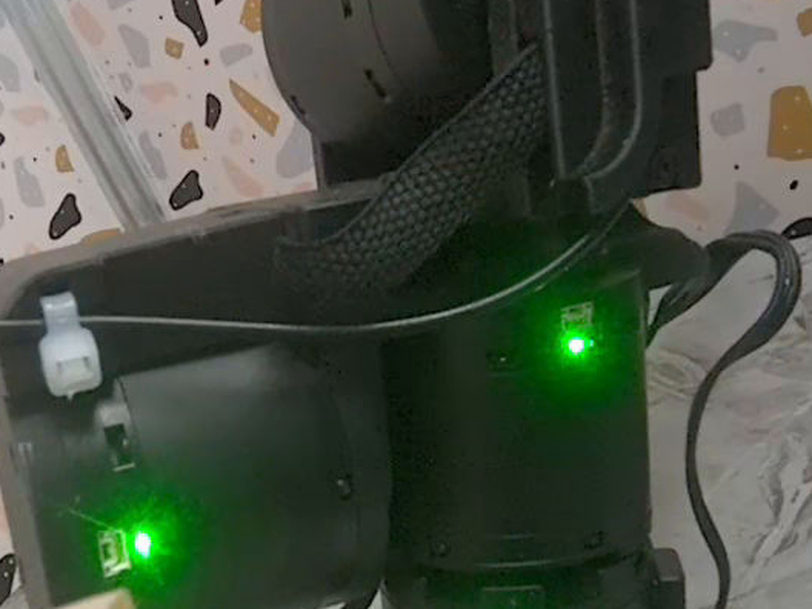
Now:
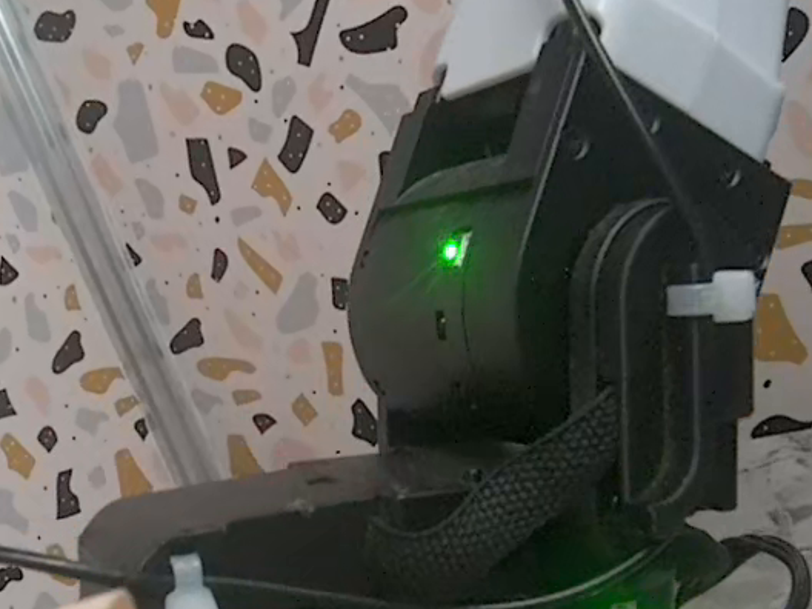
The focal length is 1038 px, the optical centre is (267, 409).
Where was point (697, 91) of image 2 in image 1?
moved
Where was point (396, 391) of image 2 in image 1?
moved
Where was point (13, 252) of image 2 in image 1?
out of view
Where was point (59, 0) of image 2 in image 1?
out of view
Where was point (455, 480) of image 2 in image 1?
moved
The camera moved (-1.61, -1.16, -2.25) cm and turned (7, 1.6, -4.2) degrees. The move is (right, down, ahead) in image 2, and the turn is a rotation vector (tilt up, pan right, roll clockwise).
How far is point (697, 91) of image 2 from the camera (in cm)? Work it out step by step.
Match in image 1: it moved, so can't triangulate
Estimated depth ≈ 20.1 cm
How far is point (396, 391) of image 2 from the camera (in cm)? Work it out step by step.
Match in image 1: it moved, so can't triangulate
Estimated depth ≈ 22.1 cm
